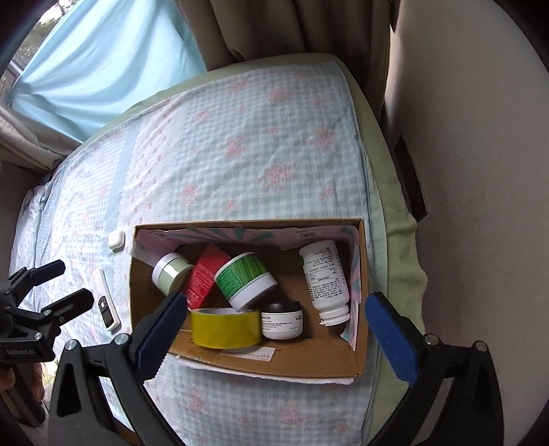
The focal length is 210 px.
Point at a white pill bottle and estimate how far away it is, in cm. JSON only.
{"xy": [325, 276], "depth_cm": 24.4}
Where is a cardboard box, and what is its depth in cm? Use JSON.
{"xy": [319, 353], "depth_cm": 21.8}
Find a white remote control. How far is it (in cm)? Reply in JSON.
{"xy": [100, 287], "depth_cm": 37.6}
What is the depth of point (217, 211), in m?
0.351
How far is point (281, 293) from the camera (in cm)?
29.3
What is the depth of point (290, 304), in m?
0.255
